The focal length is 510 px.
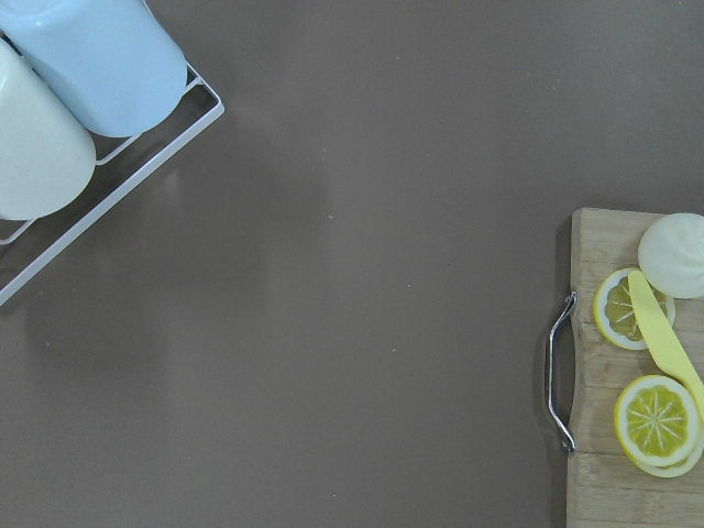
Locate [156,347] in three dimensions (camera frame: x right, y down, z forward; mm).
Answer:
(-140, 57, 366)

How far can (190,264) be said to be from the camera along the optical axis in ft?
1.230

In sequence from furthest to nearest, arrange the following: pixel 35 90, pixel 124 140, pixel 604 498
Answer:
pixel 124 140
pixel 604 498
pixel 35 90

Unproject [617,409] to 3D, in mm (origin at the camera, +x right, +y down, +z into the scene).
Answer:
(177, 95, 340)

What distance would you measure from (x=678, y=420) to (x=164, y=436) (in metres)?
0.349

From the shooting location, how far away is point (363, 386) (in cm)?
36.7

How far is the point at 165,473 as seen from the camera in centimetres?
35.4

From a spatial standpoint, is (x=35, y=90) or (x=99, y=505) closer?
(x=35, y=90)

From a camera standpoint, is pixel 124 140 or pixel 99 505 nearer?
pixel 99 505

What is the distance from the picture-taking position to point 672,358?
0.350 m

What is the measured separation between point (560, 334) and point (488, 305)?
0.184 ft

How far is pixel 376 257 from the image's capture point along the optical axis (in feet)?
1.246

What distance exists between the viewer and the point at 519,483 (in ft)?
1.183

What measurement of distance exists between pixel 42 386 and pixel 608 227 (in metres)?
0.421

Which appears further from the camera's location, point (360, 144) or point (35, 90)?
point (360, 144)

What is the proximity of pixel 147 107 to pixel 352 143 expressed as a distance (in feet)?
0.504

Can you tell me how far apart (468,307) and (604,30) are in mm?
252

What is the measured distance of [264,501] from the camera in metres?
0.354

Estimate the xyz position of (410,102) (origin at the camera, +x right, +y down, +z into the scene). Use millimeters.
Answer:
(45, -127, 397)

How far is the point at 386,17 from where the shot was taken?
1.332 ft

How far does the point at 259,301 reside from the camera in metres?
0.373

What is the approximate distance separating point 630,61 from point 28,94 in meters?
0.420

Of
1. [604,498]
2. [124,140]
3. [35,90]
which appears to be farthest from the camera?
[124,140]
